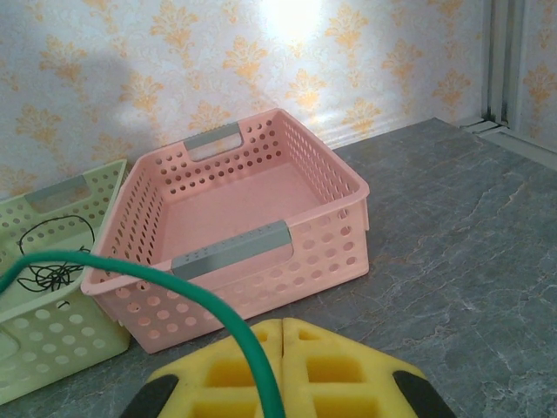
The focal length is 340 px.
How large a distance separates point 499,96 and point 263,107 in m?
0.349

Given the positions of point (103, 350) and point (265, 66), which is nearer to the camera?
point (103, 350)

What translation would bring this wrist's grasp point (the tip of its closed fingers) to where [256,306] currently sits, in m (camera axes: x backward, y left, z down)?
(-0.173, 0.020, 0.043)

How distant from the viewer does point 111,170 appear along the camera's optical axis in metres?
0.469

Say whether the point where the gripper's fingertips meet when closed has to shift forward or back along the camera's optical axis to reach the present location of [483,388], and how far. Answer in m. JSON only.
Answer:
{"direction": "forward", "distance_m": 0.094}

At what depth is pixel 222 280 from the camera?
0.243m

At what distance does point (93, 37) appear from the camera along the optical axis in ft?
1.342

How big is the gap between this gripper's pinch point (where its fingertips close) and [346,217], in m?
0.156

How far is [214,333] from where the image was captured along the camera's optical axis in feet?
0.892

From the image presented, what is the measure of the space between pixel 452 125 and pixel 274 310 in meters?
0.379

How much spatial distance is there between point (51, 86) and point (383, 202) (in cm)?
43.1

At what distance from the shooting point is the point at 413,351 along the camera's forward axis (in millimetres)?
216

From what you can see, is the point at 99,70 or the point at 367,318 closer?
the point at 367,318

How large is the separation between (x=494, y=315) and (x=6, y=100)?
56.7 cm

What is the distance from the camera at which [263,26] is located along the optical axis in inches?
17.04

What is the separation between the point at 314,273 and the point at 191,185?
289 millimetres

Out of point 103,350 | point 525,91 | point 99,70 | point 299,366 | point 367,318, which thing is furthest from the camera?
point 525,91

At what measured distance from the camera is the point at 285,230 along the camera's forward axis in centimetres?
22.3

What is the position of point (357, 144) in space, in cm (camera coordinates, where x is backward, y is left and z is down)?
(-51.0, -11.3, -9.2)

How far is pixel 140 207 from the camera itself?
0.389 meters

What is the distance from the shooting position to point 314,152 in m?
0.348

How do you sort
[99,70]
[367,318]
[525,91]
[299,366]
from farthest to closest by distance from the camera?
[525,91] > [99,70] > [367,318] > [299,366]

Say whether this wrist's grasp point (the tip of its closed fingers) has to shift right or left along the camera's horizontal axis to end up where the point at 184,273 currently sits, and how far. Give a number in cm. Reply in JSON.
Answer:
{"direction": "left", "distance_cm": 6.4}

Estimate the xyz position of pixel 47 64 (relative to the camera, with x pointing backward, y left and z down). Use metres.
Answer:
(-0.415, 0.289, -0.174)

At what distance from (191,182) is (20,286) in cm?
24.1

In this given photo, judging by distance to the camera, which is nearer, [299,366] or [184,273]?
[299,366]

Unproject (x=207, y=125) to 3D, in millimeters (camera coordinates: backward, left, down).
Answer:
(-478, 105, -113)
